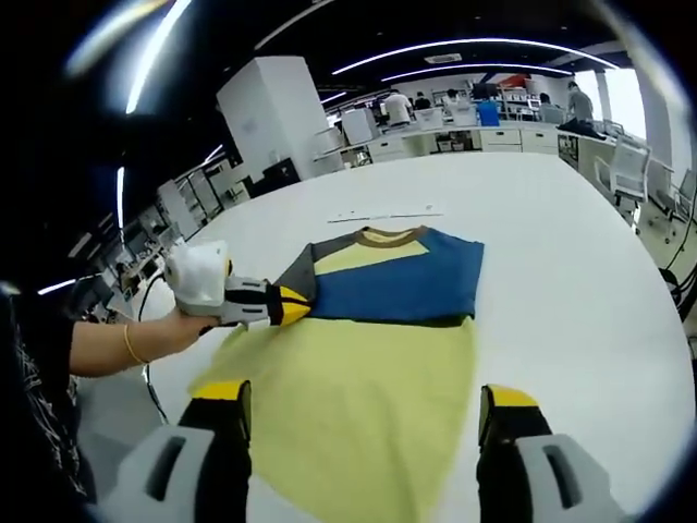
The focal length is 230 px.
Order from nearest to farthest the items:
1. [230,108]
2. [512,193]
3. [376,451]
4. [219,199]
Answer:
[376,451], [512,193], [230,108], [219,199]

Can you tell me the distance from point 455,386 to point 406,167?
84.1 centimetres

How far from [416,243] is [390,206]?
207mm

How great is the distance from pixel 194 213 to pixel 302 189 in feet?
19.650

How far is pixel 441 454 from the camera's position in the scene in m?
0.136

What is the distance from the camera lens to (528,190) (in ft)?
1.372

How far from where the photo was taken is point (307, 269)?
1.330ft

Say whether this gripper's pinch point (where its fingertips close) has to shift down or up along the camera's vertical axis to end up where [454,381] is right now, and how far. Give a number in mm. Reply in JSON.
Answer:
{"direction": "down", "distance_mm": 39}

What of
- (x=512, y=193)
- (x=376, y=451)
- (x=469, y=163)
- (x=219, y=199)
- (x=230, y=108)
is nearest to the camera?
(x=376, y=451)

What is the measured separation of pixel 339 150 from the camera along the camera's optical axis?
7.551ft

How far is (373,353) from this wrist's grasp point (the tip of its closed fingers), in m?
0.114

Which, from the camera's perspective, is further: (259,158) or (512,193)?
(259,158)

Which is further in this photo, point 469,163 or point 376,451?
point 469,163

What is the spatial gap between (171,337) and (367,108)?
2706mm

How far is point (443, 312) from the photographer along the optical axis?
9.38 inches

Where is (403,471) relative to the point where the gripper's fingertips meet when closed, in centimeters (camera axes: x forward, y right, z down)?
(0.7, 2.3, 9.9)

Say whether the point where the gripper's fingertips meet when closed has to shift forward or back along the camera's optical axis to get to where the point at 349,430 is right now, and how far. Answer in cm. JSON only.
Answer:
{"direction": "forward", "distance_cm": 5.0}

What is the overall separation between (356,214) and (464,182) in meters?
0.309

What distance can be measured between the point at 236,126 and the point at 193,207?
384.6cm

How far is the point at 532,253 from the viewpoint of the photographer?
0.270 metres

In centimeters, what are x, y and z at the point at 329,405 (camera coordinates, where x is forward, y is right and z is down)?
(20.3, -3.2, 12.6)

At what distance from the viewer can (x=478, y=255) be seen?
0.297 meters

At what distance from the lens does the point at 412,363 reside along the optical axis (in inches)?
8.45

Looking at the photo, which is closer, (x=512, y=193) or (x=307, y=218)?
(x=512, y=193)

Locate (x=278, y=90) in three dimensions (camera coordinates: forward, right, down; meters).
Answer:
(2.036, -1.059, -2.399)

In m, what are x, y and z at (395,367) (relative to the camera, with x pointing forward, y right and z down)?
(0.216, 0.034, 0.089)

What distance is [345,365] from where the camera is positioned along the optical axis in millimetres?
237
